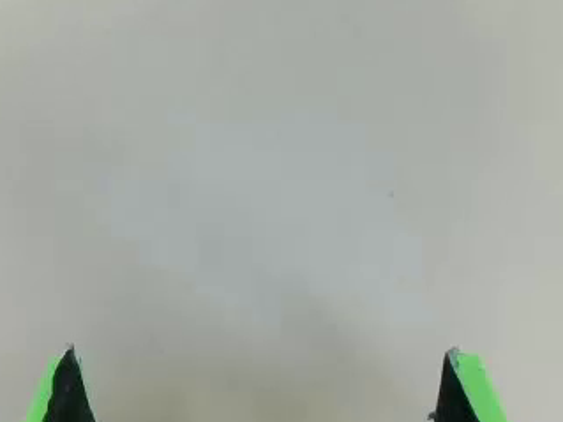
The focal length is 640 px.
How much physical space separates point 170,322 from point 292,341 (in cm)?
4.9

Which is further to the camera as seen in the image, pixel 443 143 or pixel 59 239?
pixel 443 143

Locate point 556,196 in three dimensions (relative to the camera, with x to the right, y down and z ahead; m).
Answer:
(0.130, -0.005, 0.285)

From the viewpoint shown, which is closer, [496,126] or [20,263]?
[20,263]

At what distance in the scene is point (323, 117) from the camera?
26.9 cm

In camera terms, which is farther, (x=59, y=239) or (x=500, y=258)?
(x=500, y=258)

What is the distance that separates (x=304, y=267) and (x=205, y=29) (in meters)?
0.11

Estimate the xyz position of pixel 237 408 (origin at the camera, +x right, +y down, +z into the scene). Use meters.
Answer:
(-0.017, 0.079, 0.247)

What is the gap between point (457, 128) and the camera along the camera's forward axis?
28.0cm

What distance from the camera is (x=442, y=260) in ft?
0.89

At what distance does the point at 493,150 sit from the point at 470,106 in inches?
0.89

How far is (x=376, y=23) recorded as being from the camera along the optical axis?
0.918 feet

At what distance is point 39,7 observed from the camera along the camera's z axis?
25.3 cm

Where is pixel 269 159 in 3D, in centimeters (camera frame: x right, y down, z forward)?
(-0.5, -2.1, 26.2)

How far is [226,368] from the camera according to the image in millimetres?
249

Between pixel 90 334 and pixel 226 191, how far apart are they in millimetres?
79

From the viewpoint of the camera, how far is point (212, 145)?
0.26m

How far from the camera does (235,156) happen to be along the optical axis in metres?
0.26

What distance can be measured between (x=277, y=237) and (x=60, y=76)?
4.40 inches

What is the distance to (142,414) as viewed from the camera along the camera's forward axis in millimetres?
240

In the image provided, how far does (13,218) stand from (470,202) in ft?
0.64
